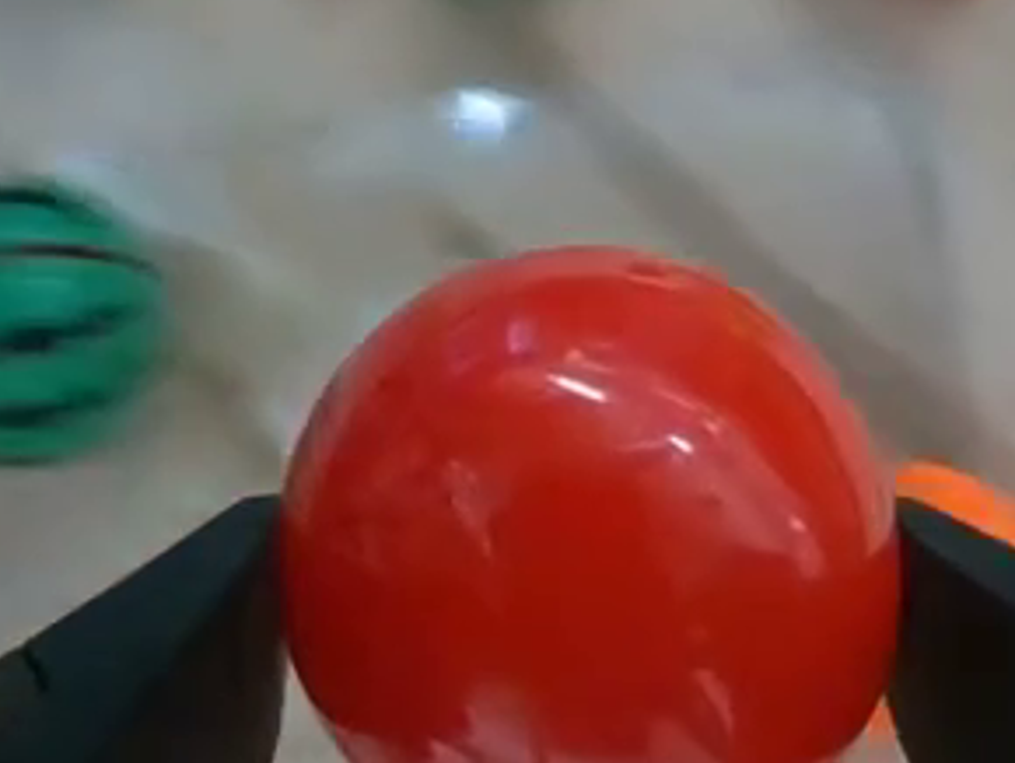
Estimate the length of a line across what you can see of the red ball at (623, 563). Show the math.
Real size ~ 4.7 cm
Edges: (281, 563), (894, 563)
Apparent size = 894 - 281 = 613 px
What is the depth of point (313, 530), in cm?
8.8
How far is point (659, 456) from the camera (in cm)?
7.9
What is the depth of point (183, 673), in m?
0.075
